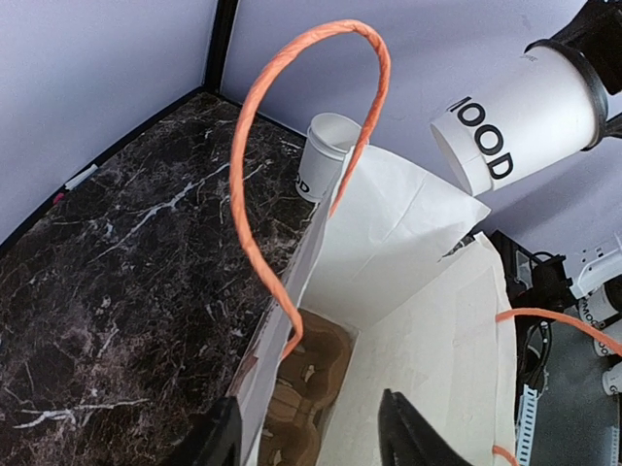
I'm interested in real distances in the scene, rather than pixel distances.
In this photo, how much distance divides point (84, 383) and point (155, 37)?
0.51m

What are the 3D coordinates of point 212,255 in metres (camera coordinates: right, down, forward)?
(-0.119, 0.028, 0.428)

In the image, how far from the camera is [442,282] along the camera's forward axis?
0.24m

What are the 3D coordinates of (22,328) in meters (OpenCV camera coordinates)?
(-0.331, 0.112, 0.287)

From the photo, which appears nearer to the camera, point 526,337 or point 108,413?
point 108,413

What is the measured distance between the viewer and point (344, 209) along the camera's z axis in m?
0.24

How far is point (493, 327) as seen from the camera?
165 millimetres

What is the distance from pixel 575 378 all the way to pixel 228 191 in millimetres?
771

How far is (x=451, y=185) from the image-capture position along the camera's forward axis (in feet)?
0.69

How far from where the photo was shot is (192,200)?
46.9 cm

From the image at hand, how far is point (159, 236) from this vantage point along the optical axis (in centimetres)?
41.9

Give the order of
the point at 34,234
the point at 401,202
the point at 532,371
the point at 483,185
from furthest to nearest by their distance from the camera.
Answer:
the point at 532,371, the point at 34,234, the point at 401,202, the point at 483,185

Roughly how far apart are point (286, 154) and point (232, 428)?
0.55 metres

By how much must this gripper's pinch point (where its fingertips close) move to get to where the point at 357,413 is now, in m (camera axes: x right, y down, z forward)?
(0.048, 0.112, 0.185)

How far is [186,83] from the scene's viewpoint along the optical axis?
612 millimetres

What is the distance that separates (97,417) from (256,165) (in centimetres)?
43.9

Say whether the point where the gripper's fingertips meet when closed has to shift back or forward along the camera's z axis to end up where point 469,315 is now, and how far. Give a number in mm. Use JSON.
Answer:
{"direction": "forward", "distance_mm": 97}

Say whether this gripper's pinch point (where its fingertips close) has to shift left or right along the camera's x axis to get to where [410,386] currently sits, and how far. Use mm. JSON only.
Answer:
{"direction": "right", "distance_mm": 74}

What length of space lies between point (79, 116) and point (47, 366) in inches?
13.42

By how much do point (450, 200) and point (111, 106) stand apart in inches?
19.75

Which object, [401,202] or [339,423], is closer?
[401,202]

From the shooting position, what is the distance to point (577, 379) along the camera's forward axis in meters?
0.48

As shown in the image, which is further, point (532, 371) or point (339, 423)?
point (532, 371)

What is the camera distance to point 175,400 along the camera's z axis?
311 mm

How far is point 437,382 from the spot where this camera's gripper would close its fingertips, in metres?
0.13

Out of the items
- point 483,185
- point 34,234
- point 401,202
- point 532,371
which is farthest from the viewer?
point 532,371

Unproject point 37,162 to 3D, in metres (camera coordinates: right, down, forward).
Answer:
(-0.366, -0.099, 0.352)
